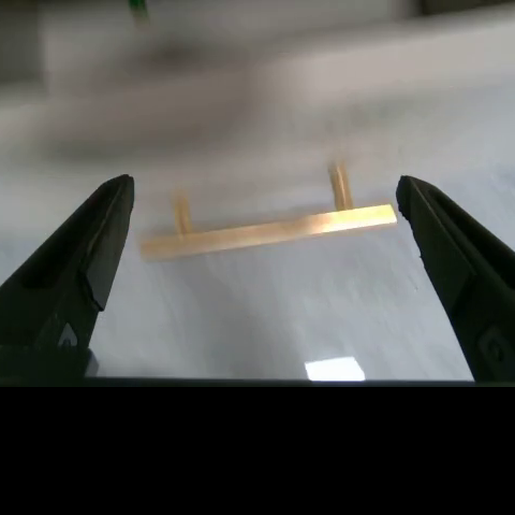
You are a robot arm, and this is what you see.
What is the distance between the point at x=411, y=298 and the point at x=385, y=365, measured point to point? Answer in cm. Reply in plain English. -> The actual distance between the point at x=411, y=298 and the point at x=385, y=365 is close to 12.7 cm.
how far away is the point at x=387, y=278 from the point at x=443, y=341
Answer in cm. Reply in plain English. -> Measured point to point, the point at x=443, y=341 and the point at x=387, y=278 are 14.2 cm apart.
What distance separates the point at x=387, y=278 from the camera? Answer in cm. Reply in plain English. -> From the lens, the point at x=387, y=278 is about 65.2 cm away.
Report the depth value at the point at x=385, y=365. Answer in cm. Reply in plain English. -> Seen from the camera, the point at x=385, y=365 lies at a depth of 61.9 cm.
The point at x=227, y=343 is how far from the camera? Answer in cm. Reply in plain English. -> In camera coordinates, the point at x=227, y=343 has a depth of 63.5 cm.
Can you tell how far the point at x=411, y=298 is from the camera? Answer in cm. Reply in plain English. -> The scene depth at the point at x=411, y=298 is 64.4 cm.
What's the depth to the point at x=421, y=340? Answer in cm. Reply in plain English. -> From the lens, the point at x=421, y=340 is about 63.3 cm away.
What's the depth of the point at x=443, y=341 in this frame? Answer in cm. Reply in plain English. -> The point at x=443, y=341 sits 63.1 cm from the camera.
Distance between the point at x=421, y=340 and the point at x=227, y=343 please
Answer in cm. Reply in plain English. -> A string stretched from the point at x=421, y=340 to the point at x=227, y=343 would measure 34.7 cm.
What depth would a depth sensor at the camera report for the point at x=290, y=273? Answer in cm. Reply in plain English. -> The estimated depth of the point at x=290, y=273 from the camera is 65.0 cm.
